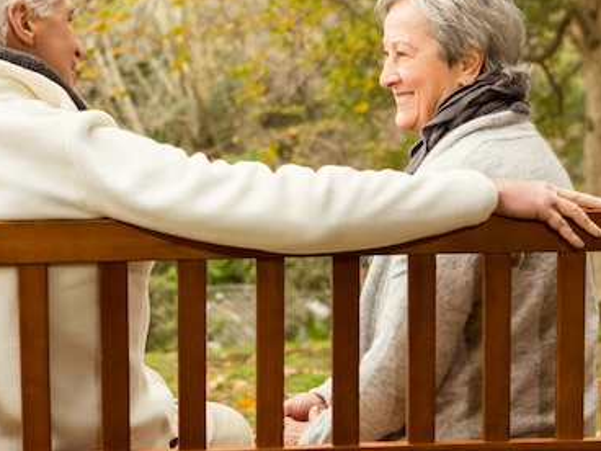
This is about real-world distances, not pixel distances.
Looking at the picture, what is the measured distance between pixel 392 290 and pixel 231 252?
466 mm

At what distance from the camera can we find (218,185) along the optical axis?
2303 millimetres

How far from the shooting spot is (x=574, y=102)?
48.9 ft

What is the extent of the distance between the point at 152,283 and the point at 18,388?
989 cm

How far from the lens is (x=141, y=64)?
17646 mm

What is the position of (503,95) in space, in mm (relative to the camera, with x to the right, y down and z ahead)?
(452, -289, 2921)

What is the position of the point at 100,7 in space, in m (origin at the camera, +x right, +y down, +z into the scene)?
(-1.44, -1.57, 9.35)

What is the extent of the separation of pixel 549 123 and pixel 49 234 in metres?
12.0

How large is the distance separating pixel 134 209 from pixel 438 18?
1.06 meters

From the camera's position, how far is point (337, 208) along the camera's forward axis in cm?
232

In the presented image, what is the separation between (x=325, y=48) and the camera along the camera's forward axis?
1088cm

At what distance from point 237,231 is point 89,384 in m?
0.45

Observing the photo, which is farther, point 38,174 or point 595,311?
point 595,311

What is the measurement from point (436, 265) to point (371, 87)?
847 cm

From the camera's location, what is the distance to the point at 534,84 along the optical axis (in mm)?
15471

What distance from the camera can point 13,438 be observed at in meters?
2.50

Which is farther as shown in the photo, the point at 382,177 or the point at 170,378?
the point at 170,378

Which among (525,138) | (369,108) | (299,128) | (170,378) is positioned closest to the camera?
(525,138)

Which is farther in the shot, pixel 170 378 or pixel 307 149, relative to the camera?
pixel 307 149

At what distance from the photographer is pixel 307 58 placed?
10.9 m

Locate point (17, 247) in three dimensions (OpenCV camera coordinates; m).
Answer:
(-0.50, 0.04, 2.30)

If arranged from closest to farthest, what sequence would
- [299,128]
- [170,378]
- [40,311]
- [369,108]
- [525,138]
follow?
[40,311] < [525,138] < [170,378] < [369,108] < [299,128]

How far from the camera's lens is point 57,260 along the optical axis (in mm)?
2306
